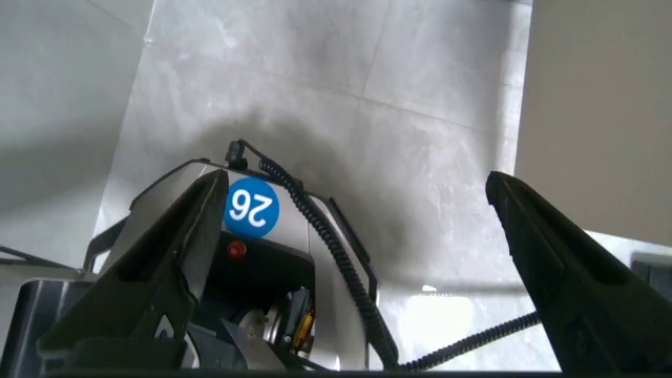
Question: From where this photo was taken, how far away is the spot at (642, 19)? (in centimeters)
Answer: Approximately 40 centimetres

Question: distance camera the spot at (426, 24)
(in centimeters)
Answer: Approximately 75 centimetres

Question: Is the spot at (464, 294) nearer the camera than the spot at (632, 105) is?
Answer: No

